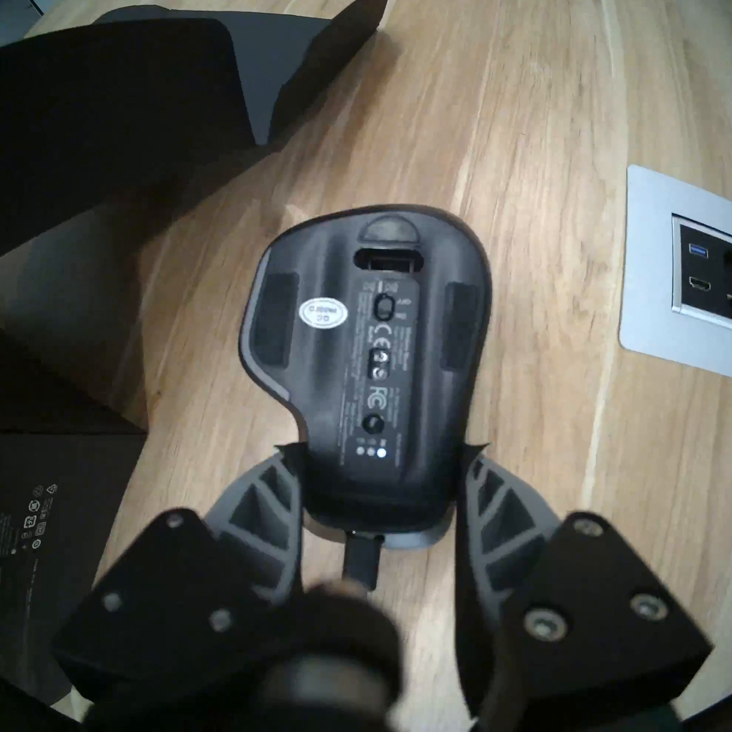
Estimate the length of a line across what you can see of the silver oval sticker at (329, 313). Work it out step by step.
Real size ≈ 1.6 cm
Endpoints: (298, 313), (347, 313)
Size in pixels = 347 − 298 = 49 px
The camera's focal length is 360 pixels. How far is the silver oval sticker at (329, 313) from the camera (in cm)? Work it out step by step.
Distance from the camera = focal length × real size / size in pixels = 360 × 1.6 / 49 = 11.8 cm
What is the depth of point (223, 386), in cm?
19.1
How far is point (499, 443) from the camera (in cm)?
17.6
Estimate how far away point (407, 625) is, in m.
0.161
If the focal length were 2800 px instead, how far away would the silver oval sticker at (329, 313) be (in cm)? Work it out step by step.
Distance from the camera = focal length × real size / size in pixels = 2800 × 1.6 / 49 = 91.4 cm
